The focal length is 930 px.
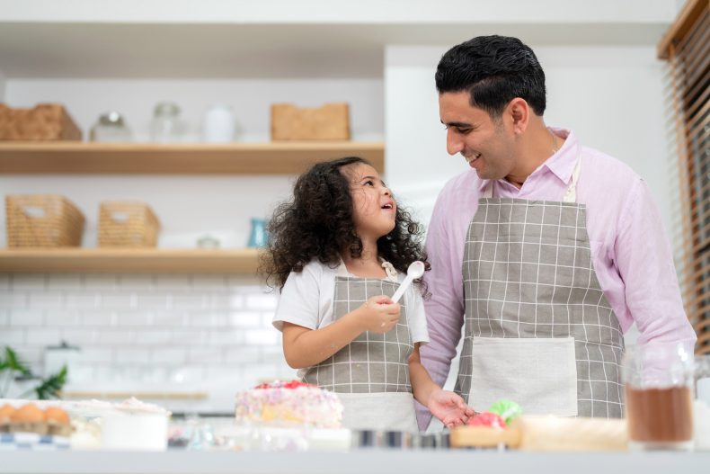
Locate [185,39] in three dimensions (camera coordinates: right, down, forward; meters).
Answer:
(-0.75, -0.88, 4.12)

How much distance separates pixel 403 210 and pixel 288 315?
0.65 m

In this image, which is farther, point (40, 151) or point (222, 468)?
point (40, 151)

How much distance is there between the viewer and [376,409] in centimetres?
184

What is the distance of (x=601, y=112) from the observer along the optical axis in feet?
13.2

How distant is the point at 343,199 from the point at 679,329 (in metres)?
0.77

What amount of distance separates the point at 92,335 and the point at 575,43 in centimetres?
259

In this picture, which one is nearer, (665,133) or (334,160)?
(334,160)

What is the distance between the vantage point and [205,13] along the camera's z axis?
397 centimetres

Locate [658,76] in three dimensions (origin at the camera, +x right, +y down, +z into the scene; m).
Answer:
(1.33, -0.70, 4.06)

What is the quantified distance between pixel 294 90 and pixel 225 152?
2.12 ft

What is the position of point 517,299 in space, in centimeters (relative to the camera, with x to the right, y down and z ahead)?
(35, 14, 202)

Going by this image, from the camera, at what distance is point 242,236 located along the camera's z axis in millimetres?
4449

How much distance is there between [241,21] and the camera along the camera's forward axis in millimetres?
3955

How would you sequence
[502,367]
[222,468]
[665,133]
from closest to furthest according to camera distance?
[222,468] < [502,367] < [665,133]

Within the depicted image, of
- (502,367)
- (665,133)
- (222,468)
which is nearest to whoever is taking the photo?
(222,468)

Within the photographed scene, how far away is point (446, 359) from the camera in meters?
2.16

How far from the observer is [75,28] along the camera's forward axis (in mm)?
4023

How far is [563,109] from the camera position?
402 cm

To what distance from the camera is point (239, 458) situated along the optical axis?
87cm

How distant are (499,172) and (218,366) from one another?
249 centimetres

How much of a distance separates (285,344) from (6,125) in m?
2.81

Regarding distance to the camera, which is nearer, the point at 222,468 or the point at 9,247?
the point at 222,468
